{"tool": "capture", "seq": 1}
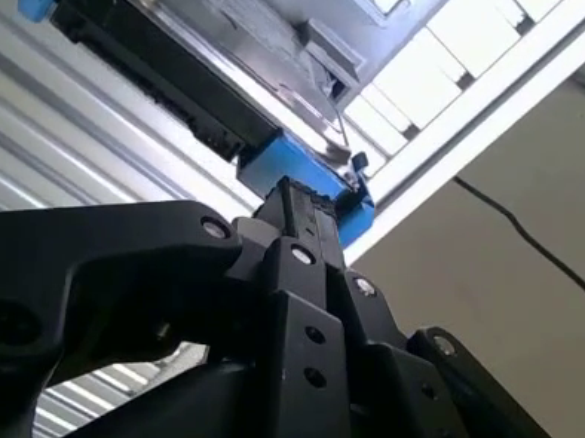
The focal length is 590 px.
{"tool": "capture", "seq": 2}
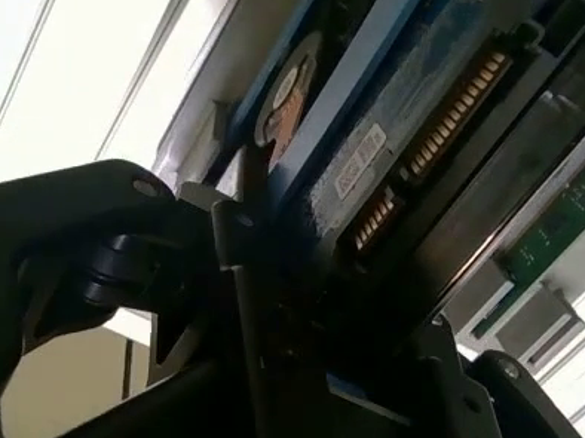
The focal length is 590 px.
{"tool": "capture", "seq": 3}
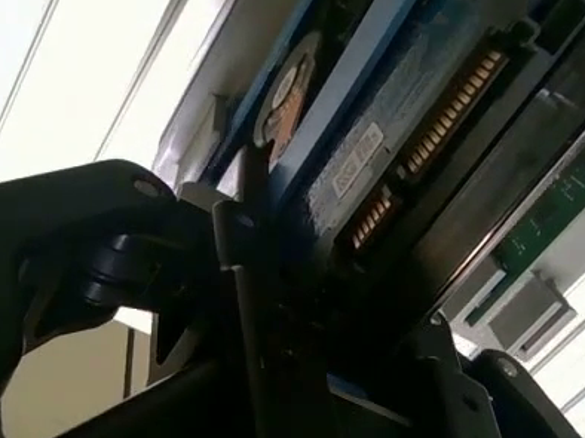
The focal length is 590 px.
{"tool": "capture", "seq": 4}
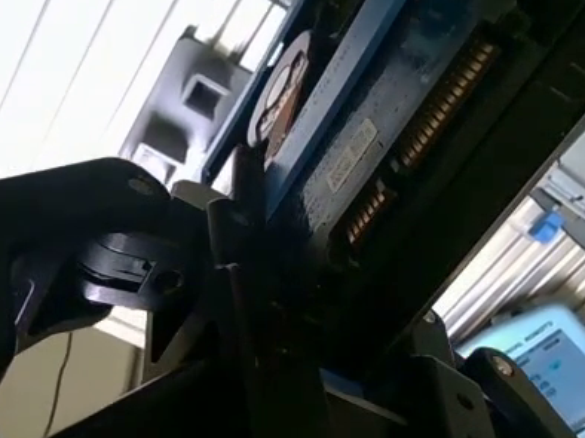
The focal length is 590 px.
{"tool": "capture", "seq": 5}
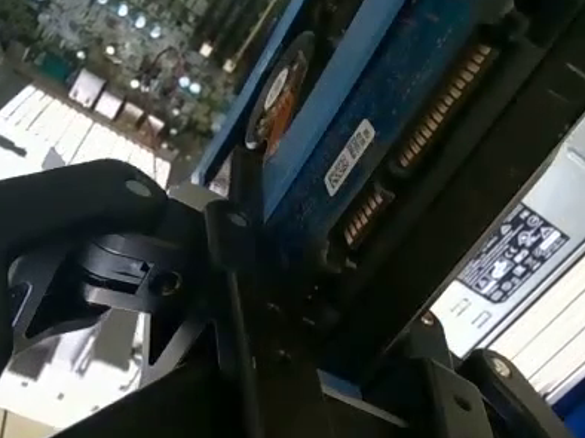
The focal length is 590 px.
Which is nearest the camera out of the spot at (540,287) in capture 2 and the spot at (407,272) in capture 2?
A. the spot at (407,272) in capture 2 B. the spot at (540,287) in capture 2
A.
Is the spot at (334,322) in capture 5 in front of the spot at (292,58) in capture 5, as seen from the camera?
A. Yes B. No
A.
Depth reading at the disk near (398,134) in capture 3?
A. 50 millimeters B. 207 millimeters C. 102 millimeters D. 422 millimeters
C.
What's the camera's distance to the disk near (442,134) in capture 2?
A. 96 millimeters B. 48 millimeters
A.
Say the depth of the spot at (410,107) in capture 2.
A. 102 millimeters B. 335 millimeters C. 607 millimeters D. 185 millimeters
A.
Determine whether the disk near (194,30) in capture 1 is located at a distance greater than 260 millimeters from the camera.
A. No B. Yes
A.
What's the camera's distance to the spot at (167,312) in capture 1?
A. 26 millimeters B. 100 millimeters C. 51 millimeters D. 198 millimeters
B.
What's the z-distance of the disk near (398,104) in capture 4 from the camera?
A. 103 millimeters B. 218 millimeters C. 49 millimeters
A.
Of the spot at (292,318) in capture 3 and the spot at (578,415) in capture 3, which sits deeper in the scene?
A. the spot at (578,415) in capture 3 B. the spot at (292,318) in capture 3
A.
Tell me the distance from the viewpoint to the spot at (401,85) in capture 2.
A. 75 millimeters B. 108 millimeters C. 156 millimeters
B.
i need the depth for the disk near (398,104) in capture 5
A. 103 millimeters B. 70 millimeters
A.
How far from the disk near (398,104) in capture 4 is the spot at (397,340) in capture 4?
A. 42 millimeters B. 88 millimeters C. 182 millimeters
A.
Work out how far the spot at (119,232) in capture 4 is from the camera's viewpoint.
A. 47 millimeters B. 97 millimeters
B.
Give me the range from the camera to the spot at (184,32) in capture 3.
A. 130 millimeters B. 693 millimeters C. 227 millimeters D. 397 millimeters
C.
